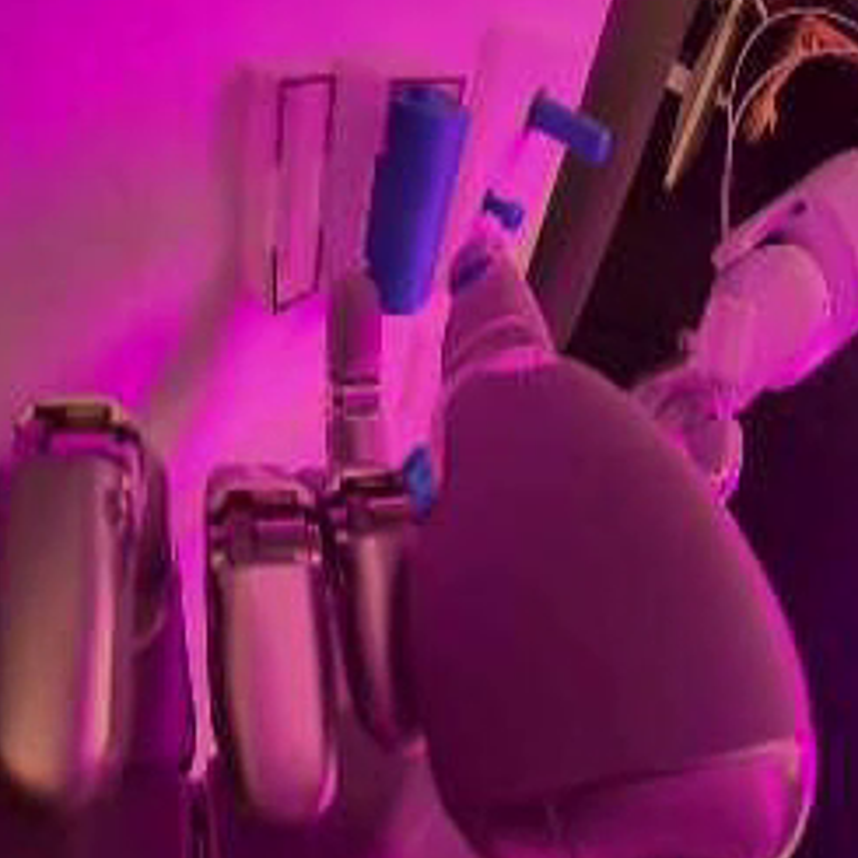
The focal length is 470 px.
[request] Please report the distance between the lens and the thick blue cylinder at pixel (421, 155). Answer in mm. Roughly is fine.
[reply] approx. 130 mm
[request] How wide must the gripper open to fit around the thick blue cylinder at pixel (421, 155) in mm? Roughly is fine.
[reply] approx. 24 mm
